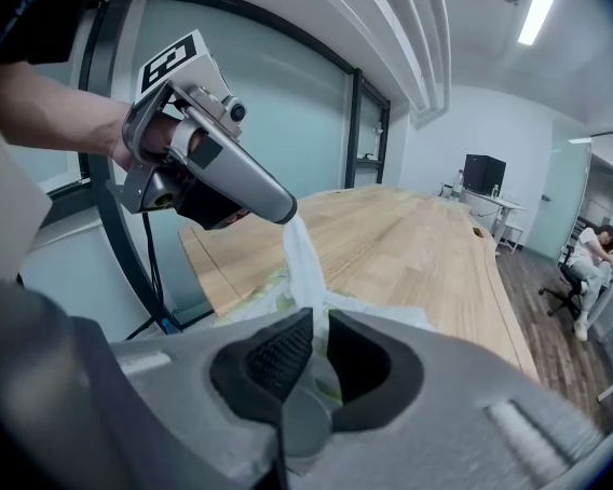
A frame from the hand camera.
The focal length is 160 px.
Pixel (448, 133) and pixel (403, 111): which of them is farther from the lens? Pixel (448, 133).
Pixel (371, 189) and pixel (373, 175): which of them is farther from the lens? Pixel (373, 175).
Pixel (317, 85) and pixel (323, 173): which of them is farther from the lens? Pixel (323, 173).
